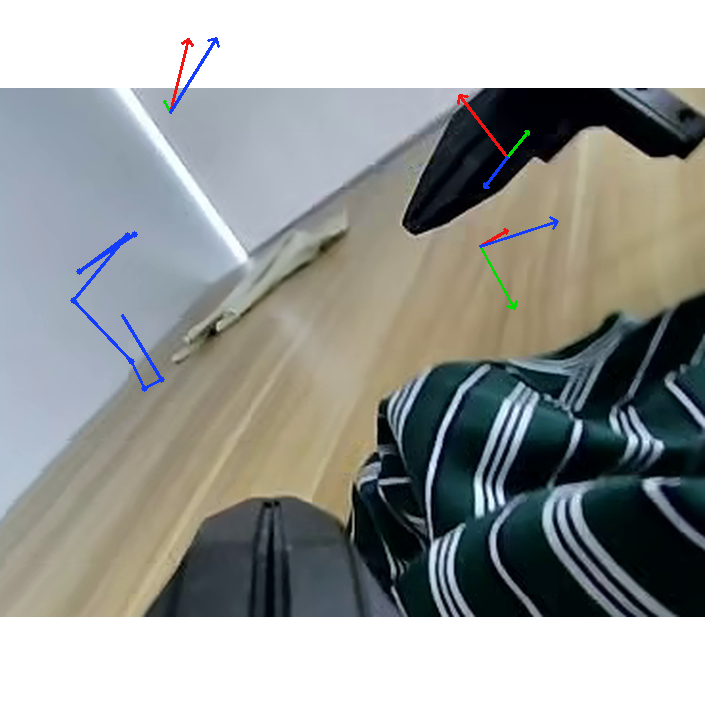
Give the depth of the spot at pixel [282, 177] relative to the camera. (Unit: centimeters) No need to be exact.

115

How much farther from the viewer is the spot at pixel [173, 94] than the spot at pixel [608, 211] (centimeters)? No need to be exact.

69

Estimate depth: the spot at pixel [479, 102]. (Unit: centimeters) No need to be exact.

28

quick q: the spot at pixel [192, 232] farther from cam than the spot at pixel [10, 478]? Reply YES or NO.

YES.

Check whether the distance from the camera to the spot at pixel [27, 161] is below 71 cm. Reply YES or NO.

NO.

